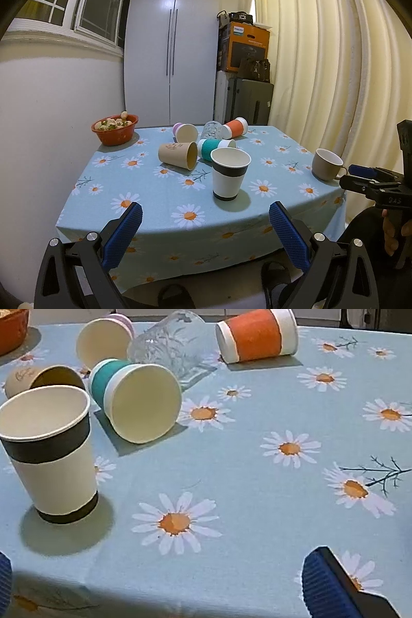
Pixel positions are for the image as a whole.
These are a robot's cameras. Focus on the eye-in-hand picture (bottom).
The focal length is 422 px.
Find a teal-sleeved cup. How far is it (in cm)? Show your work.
Position in the image: (133, 399)
Endpoints: (129, 442), (138, 363)
Apparent size = √((138 - 129)² + (442 - 363)²) = 80 px
Actual size ≈ 7.4 cm
Depth = focal length × actual size / apparent size = 422 × 7.4 / 80 = 39.0 cm
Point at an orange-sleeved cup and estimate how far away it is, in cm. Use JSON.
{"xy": [256, 332], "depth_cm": 48.6}
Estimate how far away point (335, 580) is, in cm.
9.4
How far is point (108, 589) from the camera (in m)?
0.27
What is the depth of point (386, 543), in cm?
26.5
